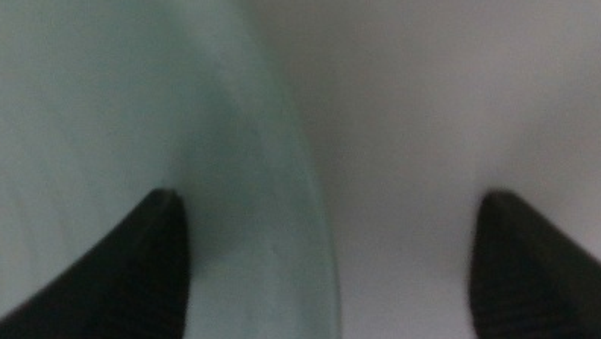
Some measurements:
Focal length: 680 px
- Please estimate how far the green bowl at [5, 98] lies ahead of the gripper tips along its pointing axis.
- 0.6 cm
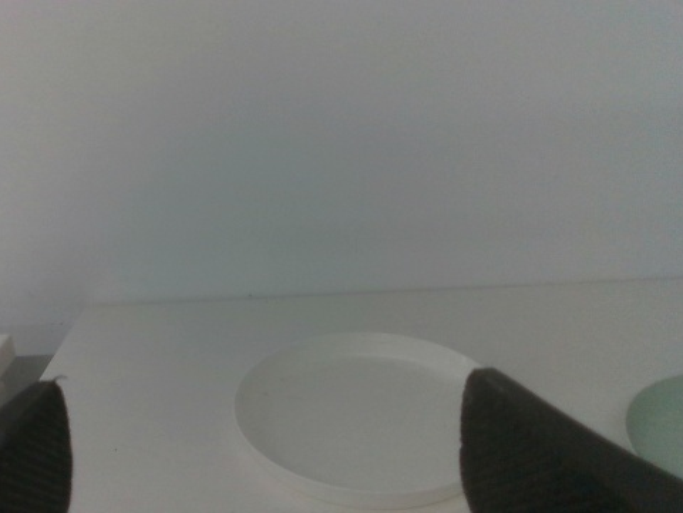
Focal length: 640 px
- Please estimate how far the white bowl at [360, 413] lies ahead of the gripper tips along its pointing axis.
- 28.0 cm
